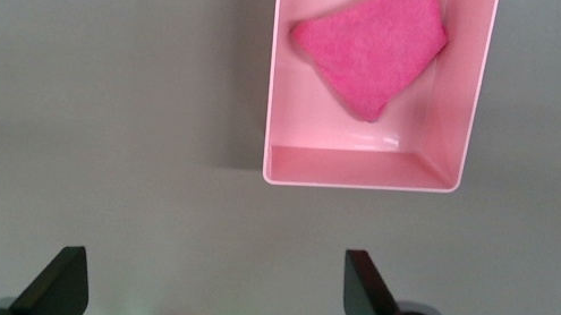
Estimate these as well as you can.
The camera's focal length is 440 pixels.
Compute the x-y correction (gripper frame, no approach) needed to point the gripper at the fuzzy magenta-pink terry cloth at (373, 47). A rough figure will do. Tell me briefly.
Go 17 cm to the right and 8 cm up.
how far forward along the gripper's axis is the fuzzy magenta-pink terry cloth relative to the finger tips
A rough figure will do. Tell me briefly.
40 cm forward.
